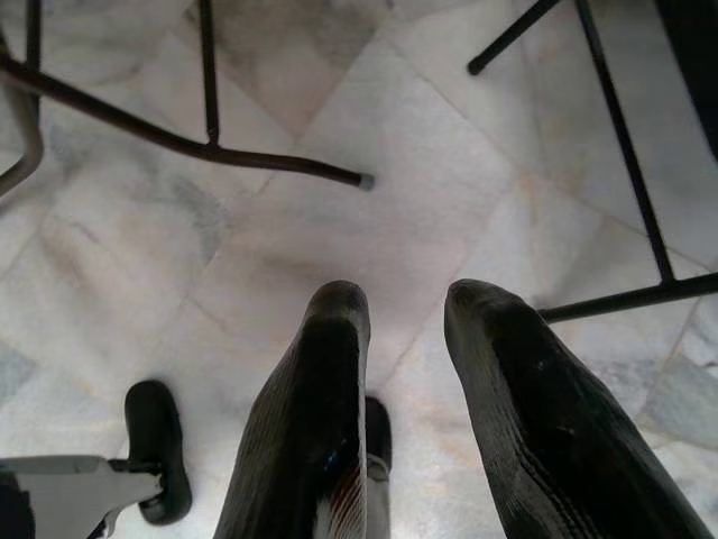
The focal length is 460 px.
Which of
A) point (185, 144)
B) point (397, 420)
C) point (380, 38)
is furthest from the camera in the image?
point (380, 38)

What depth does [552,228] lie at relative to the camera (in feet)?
2.245

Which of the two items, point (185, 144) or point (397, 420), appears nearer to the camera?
point (185, 144)

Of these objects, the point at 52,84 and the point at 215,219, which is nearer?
the point at 52,84

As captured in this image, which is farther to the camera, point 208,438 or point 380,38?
point 380,38

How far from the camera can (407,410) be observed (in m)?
0.645

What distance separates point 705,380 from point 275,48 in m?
0.849

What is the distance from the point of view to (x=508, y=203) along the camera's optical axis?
69.3 centimetres

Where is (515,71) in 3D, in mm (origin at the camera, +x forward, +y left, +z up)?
(736, -256, 322)

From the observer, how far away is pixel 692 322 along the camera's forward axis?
0.666 metres

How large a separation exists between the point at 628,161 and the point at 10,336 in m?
0.897

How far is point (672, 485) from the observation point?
8.8cm

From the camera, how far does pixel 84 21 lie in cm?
84.3

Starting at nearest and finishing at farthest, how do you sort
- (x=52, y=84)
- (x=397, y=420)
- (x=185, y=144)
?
(x=52, y=84) < (x=185, y=144) < (x=397, y=420)

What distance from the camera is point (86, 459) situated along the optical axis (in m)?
0.453

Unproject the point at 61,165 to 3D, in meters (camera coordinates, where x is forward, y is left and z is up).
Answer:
(0.740, 0.493, 0.169)

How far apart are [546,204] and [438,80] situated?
0.878 ft

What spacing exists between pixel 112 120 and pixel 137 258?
0.905ft

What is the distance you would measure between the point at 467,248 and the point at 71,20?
0.846 metres

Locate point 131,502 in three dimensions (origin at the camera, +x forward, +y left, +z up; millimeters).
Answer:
(525, 265, -273)

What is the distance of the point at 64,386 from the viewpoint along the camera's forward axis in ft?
2.208

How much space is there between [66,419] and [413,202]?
0.610m

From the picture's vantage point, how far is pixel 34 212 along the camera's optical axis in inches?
28.56
